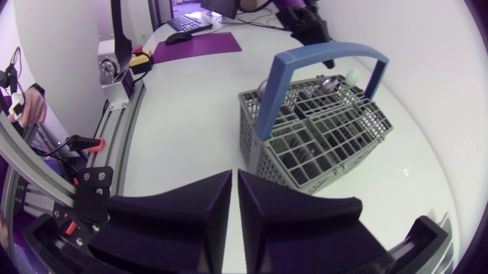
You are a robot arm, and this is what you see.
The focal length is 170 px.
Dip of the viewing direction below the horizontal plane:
52 deg
